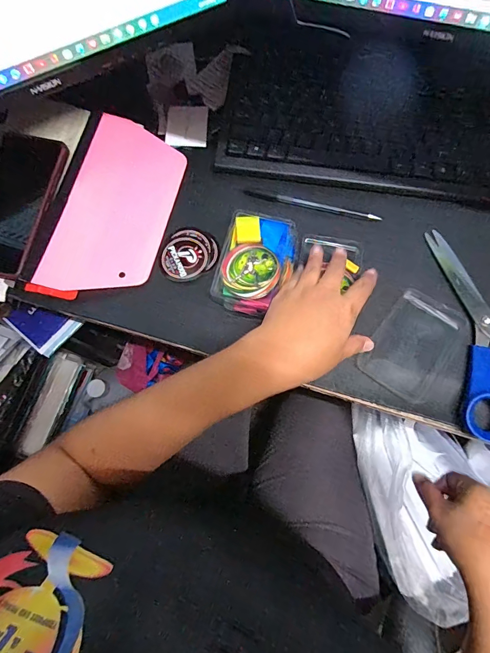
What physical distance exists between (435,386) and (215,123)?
1.309 feet

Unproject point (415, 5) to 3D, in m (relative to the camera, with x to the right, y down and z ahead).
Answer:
(0.171, -0.321, 0.359)

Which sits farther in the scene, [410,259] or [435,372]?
[410,259]

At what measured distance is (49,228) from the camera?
1.342ft

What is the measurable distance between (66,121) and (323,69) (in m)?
0.316

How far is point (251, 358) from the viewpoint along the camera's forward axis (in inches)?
11.34

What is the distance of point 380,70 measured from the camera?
15.42 inches

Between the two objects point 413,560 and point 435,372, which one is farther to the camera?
point 413,560

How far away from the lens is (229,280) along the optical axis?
0.377 meters

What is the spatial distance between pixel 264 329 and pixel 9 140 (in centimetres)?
38.9

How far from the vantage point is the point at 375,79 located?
395 millimetres

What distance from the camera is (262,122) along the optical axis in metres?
0.428

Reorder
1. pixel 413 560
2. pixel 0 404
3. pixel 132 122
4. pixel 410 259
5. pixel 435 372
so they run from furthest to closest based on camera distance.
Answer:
pixel 0 404 > pixel 413 560 > pixel 132 122 > pixel 410 259 > pixel 435 372

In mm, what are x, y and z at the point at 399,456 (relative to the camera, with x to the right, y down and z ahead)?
(218, 184, 508)

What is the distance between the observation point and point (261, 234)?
0.390m

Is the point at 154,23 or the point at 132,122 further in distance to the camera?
the point at 132,122

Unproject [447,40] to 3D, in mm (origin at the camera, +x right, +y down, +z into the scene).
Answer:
(208, -294, 369)

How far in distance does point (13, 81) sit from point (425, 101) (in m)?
0.431

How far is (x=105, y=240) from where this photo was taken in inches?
15.79

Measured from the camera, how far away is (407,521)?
1.720ft

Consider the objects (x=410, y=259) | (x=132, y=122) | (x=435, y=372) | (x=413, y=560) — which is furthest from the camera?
(x=413, y=560)

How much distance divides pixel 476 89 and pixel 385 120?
0.313 feet

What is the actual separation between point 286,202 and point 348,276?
12.2cm
